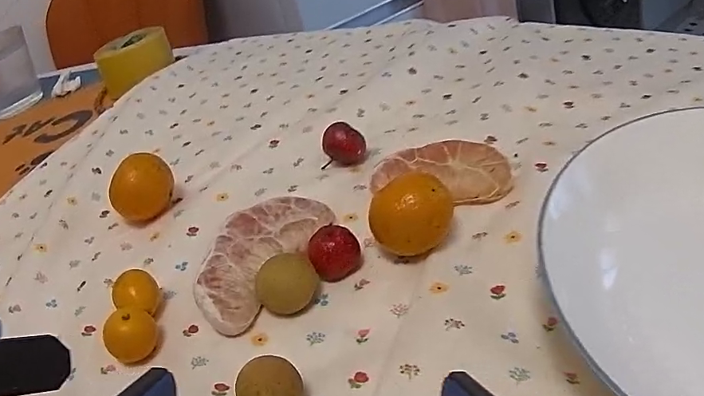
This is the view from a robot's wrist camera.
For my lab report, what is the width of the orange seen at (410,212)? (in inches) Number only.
1.5
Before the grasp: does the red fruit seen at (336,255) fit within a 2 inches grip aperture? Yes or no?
Yes.
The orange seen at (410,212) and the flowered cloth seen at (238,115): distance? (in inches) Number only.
9.4
